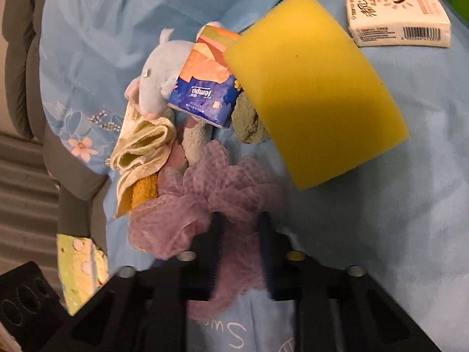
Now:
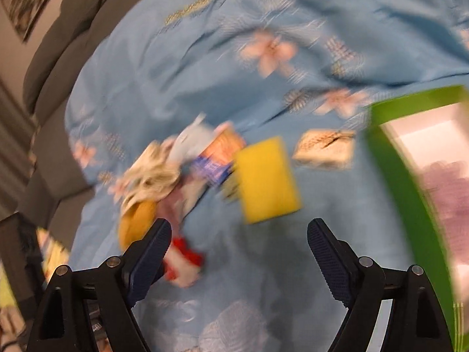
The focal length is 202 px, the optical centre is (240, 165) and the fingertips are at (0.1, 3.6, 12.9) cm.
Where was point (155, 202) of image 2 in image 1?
[152, 175]
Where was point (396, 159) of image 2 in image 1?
out of view
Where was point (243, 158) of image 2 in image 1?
[252, 49]
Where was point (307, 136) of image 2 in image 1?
out of view
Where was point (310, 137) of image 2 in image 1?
out of view
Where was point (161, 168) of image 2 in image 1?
[146, 127]
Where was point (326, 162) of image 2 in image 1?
[416, 28]
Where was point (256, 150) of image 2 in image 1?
[273, 25]
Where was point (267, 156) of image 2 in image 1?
[304, 26]
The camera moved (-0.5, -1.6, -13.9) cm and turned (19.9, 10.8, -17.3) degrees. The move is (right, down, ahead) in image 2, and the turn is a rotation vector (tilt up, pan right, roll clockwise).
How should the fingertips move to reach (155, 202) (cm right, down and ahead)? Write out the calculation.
Same point in image 1: (152, 175)
Lens distortion: small
Without the rotation = (152, 175) rotated by (-19.9, -10.8, 17.3) degrees = (85, 215)
Disparity in x = 85 - 155 = -70 px
Pixels from centre = 85 - 240 = -155 px
Depth = (focal length * move right - pixels from centre * move ahead) / disparity = (202 * (-0.5) - (-155) * (-13.9)) / (-70) = (-101 - 2154.5) / (-70) = -2255.5 / (-70) = 32.2 cm
Right of the camera: about -14.6 cm
Down from the camera: about 6.2 cm
From the fingertips = (right, down, depth) - fingertips = (-14.6, 6.2, 32.2) - (0.1, 3.6, 12.9) = (-14.7, 2.6, 19.3) cm
If I closed now, would that point be between the fingertips? no
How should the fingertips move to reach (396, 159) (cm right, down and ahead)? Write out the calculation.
Same point in image 1: out of view, so can't triangulate
Depth: about 15.2 cm
Right of the camera: about 15.1 cm
Down from the camera: about -0.6 cm
From the fingertips = (right, down, depth) - fingertips = (15.1, -0.6, 15.2) - (0.1, 3.6, 12.9) = (15.0, -4.2, 2.3) cm
If I closed now, would that point be between the fingertips? no
